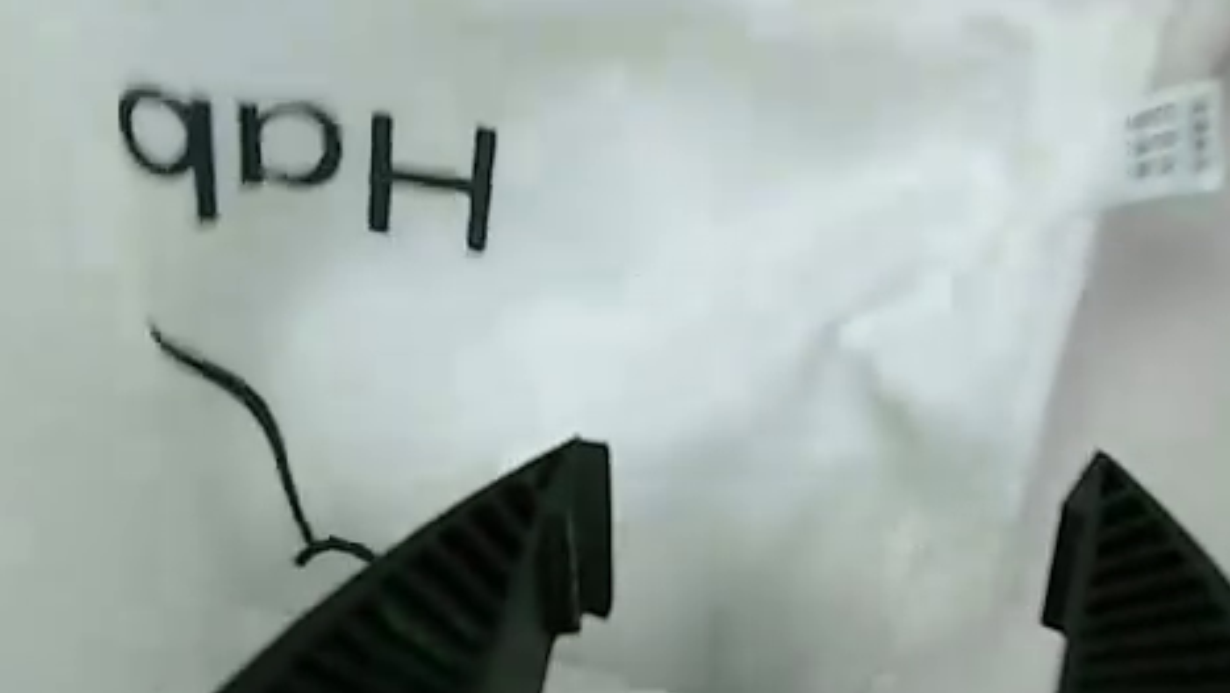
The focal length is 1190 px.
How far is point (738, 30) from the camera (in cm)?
18.1
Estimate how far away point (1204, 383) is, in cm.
19.0
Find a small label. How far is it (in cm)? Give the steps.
Location: (1173, 154)
Edge pixels: (1164, 90), (1170, 195)
Span in the image = √((1170 - 1164)² + (195 - 90)²) = 105 px
True span ≈ 1.6 cm
Distance = focal length × true span / span in the image = 1190 × 1.6 / 105 = 18.1 cm
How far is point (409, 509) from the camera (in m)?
0.22
